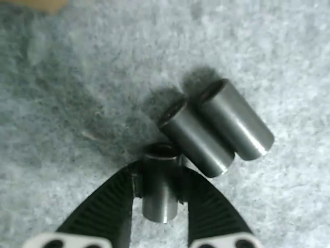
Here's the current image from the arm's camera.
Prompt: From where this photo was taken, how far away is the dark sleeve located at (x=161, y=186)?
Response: 10.5 cm

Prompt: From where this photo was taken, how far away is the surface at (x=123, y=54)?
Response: 8.5 cm

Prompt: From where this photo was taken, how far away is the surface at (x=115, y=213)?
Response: 8.8 cm

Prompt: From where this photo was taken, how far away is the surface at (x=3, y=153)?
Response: 9.9 cm

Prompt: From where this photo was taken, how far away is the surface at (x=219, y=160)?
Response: 10.3 cm

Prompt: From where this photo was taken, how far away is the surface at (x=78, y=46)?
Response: 8.3 cm

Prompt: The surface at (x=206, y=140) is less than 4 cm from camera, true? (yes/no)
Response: No

